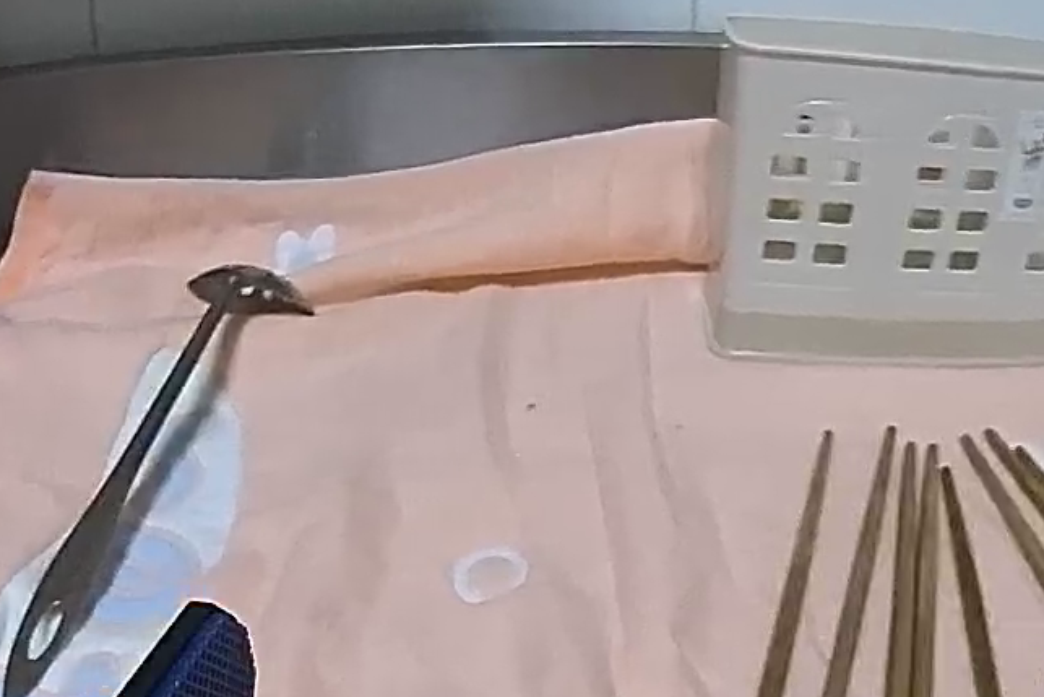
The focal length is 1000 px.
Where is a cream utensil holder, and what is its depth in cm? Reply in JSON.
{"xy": [919, 212], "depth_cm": 41.5}
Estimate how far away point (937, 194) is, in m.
0.41
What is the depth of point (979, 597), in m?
0.32
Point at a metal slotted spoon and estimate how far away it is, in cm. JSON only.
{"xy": [101, 520], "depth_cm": 30.9}
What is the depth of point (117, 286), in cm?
43.5
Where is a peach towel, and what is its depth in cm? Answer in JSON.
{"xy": [401, 517], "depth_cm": 34.2}
